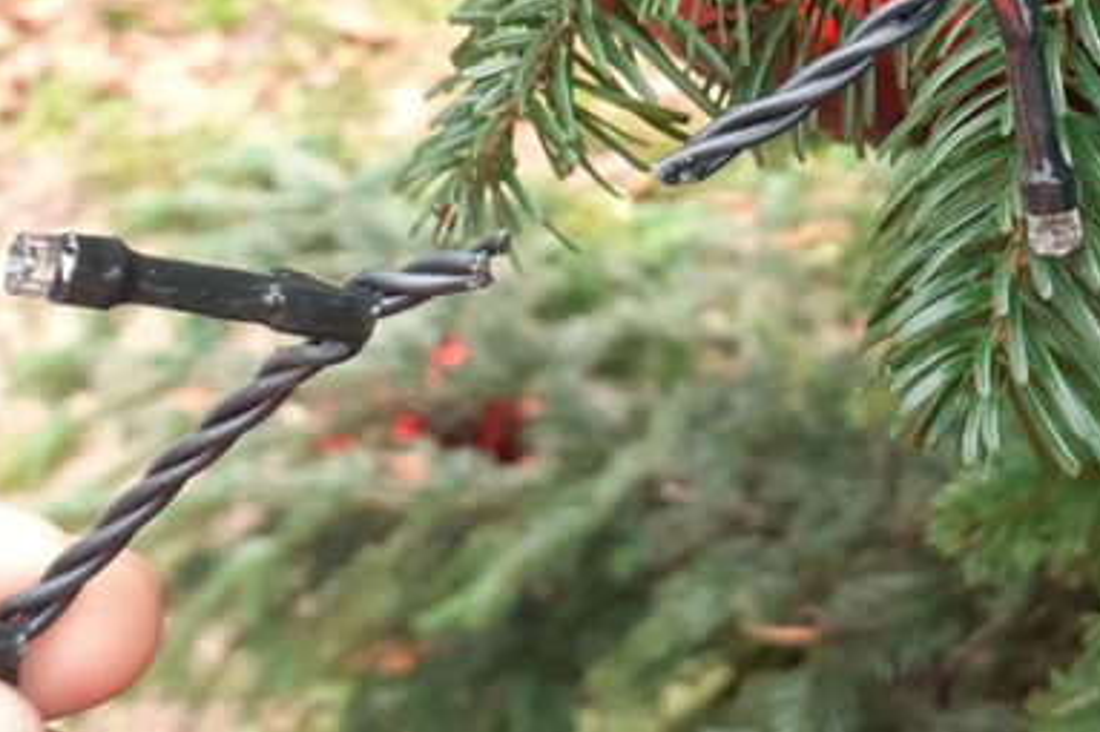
The estimated depth of the bulb holder at (182, 288) from the camera is 7 in.
